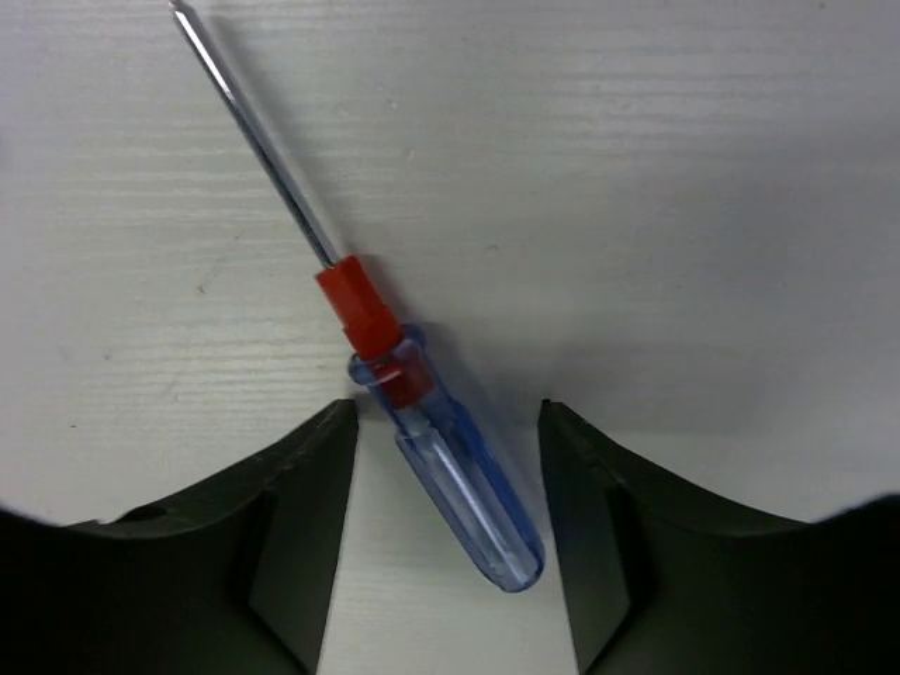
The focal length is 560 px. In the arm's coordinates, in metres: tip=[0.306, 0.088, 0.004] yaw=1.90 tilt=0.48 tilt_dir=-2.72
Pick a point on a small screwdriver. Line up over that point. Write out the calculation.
Small screwdriver: at (445, 449)
Going straight down, the gripper lands at: (445, 412)
Gap right in the image ≈ 0.001 m
Gap up in the image ≈ -0.003 m
Image right, in the arm's axes = (cos(yaw), sin(yaw)) = (cos(1.90), sin(1.90)) = (-0.323, 0.946)
Image up, in the arm's axes = (-sin(yaw), cos(yaw)) = (-0.946, -0.323)
Move = gap right * image right + gap up * image up = 0.001 * (-0.323, 0.946) + (-0.003) * (-0.946, -0.323) = (0.003, 0.002) m
Goal = tip + move = (0.306, 0.088) + (0.003, 0.002) = (0.309, 0.090) m
Distance to move = sqrt(0.003^2 + 0.002^2) = 0.004 m
Lined up to begin with (within 0.02 m)? 0.004 < 0.02, so yes
